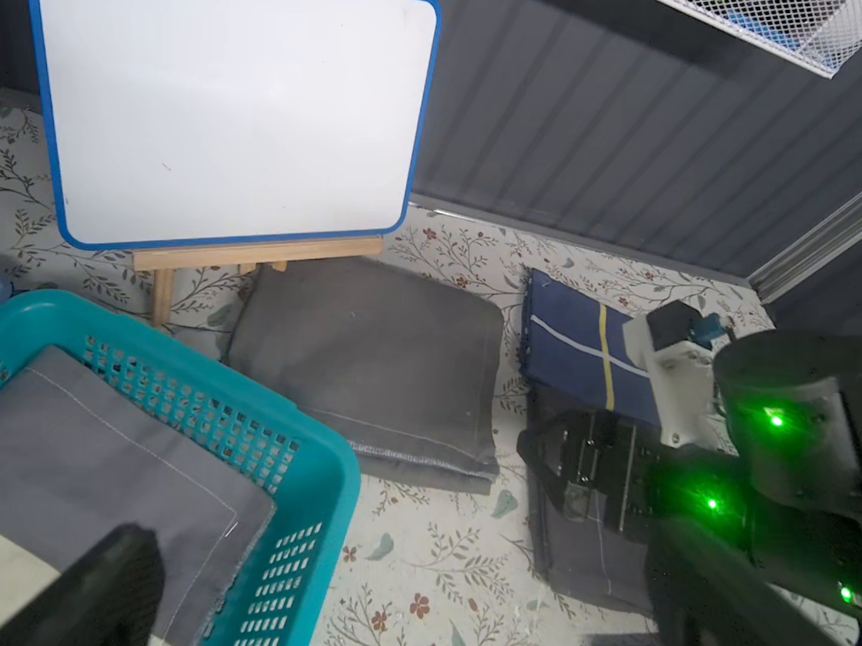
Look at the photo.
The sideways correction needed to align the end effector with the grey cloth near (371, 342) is 25 millimeters left.
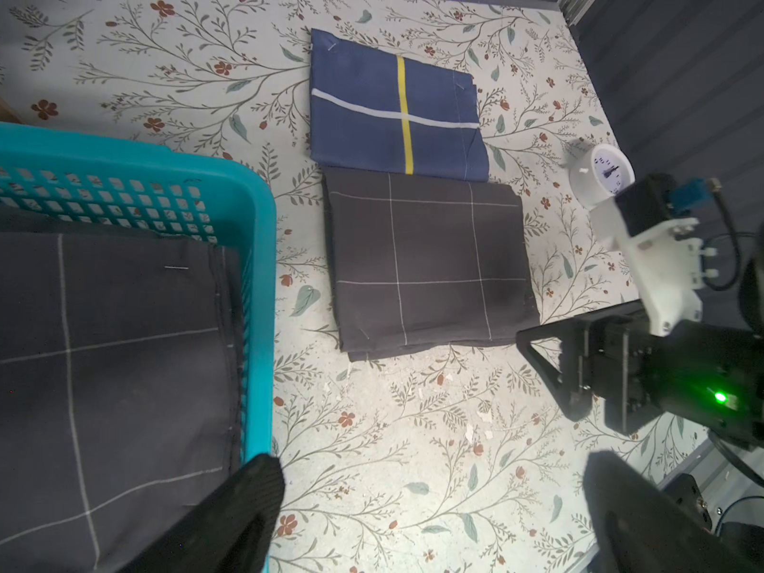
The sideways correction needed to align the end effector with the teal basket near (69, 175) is 223 millimeters left.
